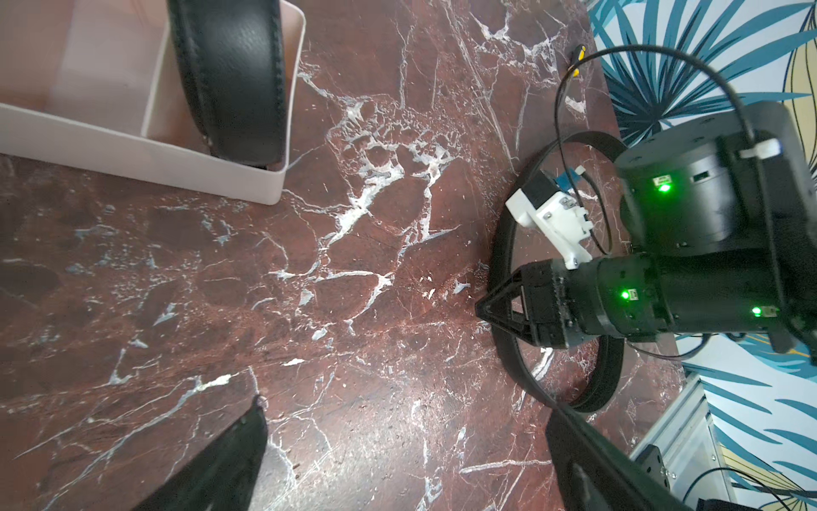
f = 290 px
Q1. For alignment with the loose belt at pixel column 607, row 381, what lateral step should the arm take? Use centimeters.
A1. 28 centimeters right

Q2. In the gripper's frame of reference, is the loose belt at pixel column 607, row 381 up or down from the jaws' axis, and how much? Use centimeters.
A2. 25 centimeters down

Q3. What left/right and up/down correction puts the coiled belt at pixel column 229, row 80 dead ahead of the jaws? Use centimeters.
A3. 8 centimeters left, 10 centimeters up

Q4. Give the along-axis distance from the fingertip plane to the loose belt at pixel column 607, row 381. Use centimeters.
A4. approximately 22 centimeters

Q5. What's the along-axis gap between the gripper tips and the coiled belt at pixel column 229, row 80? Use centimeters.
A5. approximately 8 centimeters

